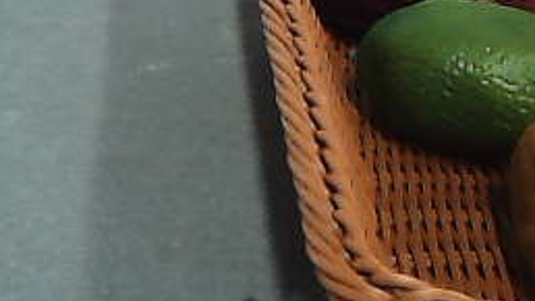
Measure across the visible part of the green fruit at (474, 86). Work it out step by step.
True size ≈ 5.5 cm
Edges: (474, 1), (474, 152)
Apparent size = 152 - 1 = 151 px
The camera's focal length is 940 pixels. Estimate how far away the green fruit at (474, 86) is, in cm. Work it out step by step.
Depth = focal length · true size / apparent size = 940 · 5.5 / 151 = 34.2 cm
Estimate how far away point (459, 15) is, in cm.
33.9
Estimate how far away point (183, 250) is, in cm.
31.3
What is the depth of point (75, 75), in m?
0.400
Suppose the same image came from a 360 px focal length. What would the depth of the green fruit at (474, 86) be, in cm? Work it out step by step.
Depth = focal length · true size / apparent size = 360 · 5.5 / 151 = 13.1 cm
